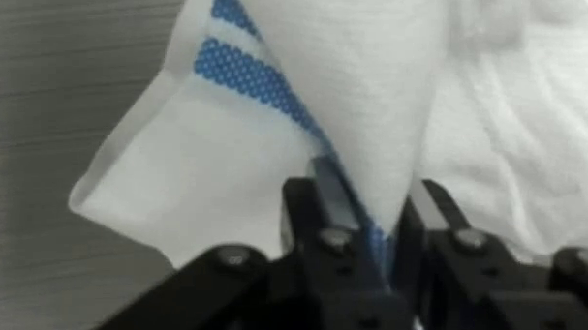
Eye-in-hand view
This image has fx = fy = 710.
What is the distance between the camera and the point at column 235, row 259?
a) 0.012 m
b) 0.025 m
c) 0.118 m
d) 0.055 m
c

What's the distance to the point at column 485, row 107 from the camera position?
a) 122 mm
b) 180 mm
b

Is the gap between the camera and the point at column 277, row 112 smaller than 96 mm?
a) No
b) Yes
a

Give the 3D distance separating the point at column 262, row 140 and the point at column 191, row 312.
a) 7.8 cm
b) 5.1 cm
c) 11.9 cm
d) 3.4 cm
a

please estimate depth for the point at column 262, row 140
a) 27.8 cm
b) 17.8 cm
b

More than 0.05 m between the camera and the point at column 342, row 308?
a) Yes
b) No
a

